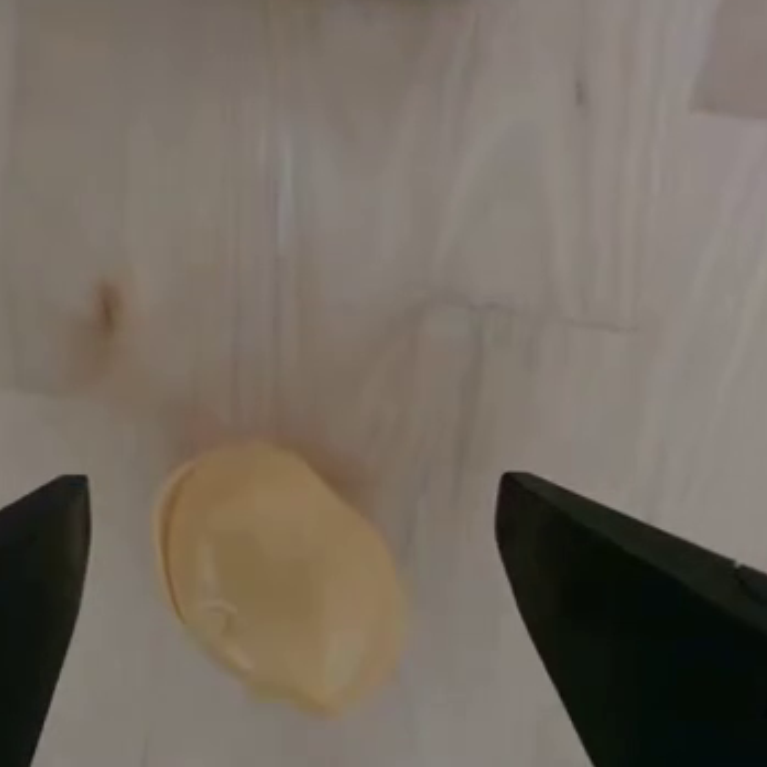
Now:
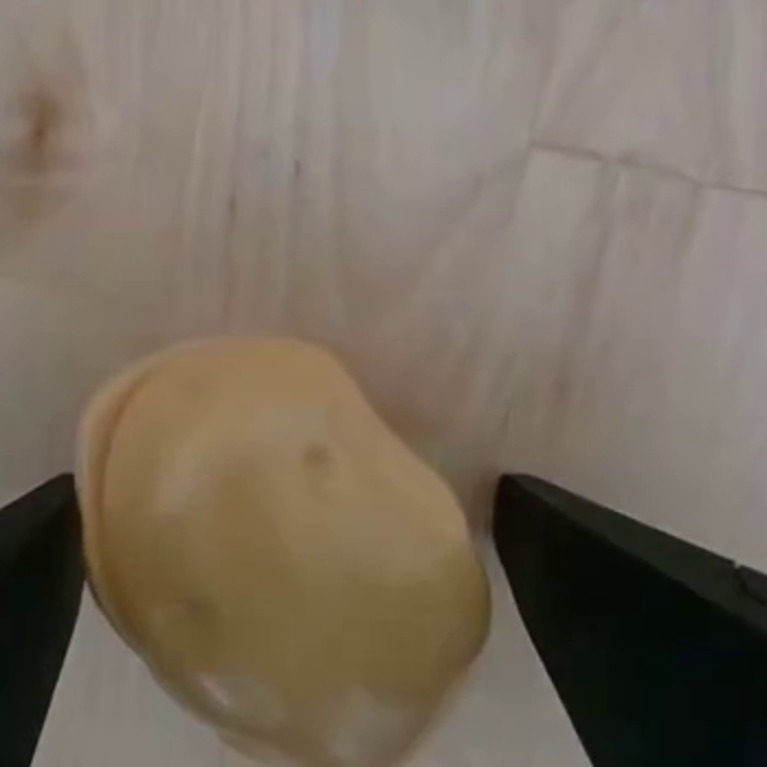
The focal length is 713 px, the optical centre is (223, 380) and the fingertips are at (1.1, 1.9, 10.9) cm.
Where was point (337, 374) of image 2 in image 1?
[306, 462]
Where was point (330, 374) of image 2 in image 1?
[301, 463]
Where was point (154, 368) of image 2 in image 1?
[193, 468]
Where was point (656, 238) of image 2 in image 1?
[512, 355]
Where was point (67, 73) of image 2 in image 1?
[122, 270]
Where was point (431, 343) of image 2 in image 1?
[370, 433]
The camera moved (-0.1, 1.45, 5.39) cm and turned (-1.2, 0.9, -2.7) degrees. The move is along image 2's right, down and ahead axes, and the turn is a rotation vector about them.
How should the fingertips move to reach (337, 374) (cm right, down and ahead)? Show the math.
In image 1: (306, 462)
Lens distortion: small
Without the rotation = (306, 462) rotated by (1.2, -0.9, 2.7) degrees = (291, 450)
Disparity in y = 450 - 374 = 76 px
Pixels from centre = 450 - 380 = 70 px
Depth = (focal length * move down - pixels from centre * move ahead) / disparity = (713 * 1.45 - 70 * 5.39) / 76 = (1033.85 - 377.3) / 76 = 656.55 / 76 = 8.6 cm
Right of the camera = (x - centre x) * depth / focal length = (337 - 223) * 8.6 / 713 = 1.4 cm
Down from the camera = (y - centre y) * depth / focal length = (374 - 380) * 8.6 / 713 = -0.1 cm
From the fingertips = (right, down, depth) - fingertips = (1.4, -0.1, 8.6) - (1.1, 1.9, 10.9) = (0.3, -2.0, -2.3) cm
Would closing now pinch that exact spot? no
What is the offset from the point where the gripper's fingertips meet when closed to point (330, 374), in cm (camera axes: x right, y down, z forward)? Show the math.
In image 1: (301, 463)
Lens distortion: small
Without the rotation = (301, 463) rotated by (1.2, -0.9, 2.7) degrees = (286, 451)
Disparity in y = 451 - 374 = 77 px
Pixels from centre = 451 - 380 = 71 px
Depth = (focal length * move down - pixels from centre * move ahead) / disparity = (713 * 1.45 - 71 * 5.39) / 77 = (1033.85 - 382.69) / 77 = 651.16 / 77 = 8.5 cm
Right of the camera = (x - centre x) * depth / focal length = (330 - 223) * 8.5 / 713 = 1.3 cm
Down from the camera = (y - centre y) * depth / focal length = (374 - 380) * 8.5 / 713 = -0.1 cm
From the fingertips = (right, down, depth) - fingertips = (1.3, -0.1, 8.5) - (1.1, 1.9, 10.9) = (0.2, -2.0, -2.4) cm
Would closing now pinch that exact spot? no
